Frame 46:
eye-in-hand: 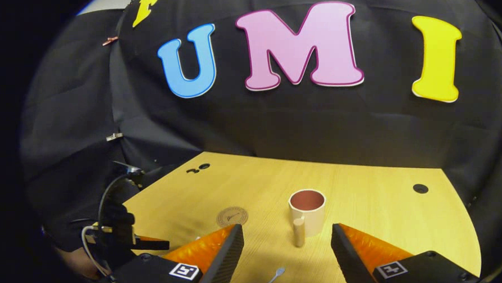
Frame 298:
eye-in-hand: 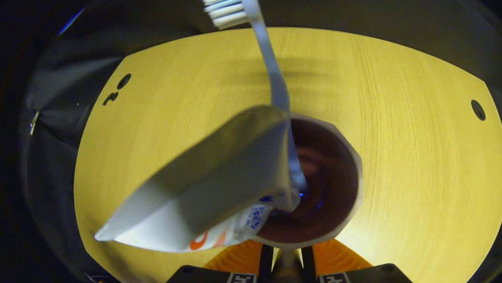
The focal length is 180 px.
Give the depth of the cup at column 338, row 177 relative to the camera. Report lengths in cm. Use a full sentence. In camera coordinates, the cup at column 338, row 177 has a depth of 10 cm.
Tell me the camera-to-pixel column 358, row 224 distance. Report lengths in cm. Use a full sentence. Pixel column 358, row 224 lies at roughly 17 cm from the camera.
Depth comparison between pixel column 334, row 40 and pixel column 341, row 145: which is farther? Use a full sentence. Ranking pixel column 334, row 40 and pixel column 341, row 145 by depth, the farther comes out as pixel column 334, row 40.
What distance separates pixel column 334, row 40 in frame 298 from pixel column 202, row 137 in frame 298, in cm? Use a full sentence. Pixel column 334, row 40 in frame 298 and pixel column 202, row 137 in frame 298 are 29 cm apart.
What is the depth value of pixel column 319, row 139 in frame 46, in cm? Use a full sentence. The distance between the lens and pixel column 319, row 139 in frame 46 is 56 cm.
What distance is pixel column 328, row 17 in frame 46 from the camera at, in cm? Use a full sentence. Seen from the camera, pixel column 328, row 17 in frame 46 lies at a depth of 34 cm.
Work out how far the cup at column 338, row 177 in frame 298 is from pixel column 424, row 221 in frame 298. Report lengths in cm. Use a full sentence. In the real scene, the cup at column 338, row 177 in frame 298 and pixel column 424, row 221 in frame 298 are separated by 20 cm, point to point.
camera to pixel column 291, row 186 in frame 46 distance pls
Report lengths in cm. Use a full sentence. The z-distance from the camera to pixel column 291, row 186 in frame 46 is 53 cm.
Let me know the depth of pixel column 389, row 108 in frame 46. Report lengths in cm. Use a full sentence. The estimated depth of pixel column 389, row 108 in frame 46 from the camera is 39 cm.
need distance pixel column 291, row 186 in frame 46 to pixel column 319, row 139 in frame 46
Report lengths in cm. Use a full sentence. The Euclidean distance from pixel column 291, row 186 in frame 46 to pixel column 319, row 139 in frame 46 measures 20 cm.
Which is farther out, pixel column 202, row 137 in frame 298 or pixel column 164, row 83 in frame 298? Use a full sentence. For pixel column 202, row 137 in frame 298 versus pixel column 164, row 83 in frame 298, the deeper object is pixel column 164, row 83 in frame 298.
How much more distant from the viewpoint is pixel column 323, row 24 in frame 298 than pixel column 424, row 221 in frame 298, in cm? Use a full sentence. Seen from the camera, pixel column 323, row 24 in frame 298 lies further off than pixel column 424, row 221 in frame 298 by about 11 cm.
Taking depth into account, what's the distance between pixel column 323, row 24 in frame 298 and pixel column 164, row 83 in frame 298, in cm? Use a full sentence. The estimated distance from pixel column 164, row 83 in frame 298 to pixel column 323, row 24 in frame 298 is 33 cm.
